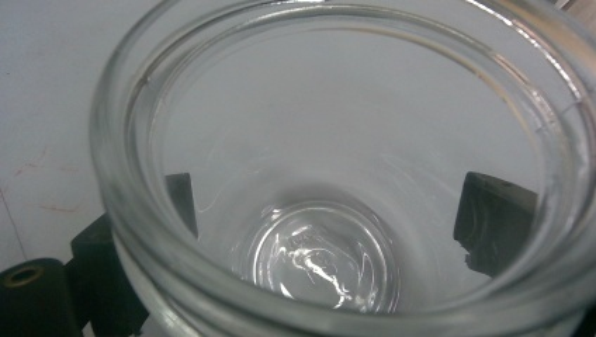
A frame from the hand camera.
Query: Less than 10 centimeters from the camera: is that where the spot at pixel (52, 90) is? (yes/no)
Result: No
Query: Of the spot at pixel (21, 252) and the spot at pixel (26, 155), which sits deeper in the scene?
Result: The spot at pixel (26, 155)
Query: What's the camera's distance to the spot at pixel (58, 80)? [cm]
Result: 19.9 centimeters
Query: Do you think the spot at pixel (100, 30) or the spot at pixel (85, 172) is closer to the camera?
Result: The spot at pixel (85, 172)
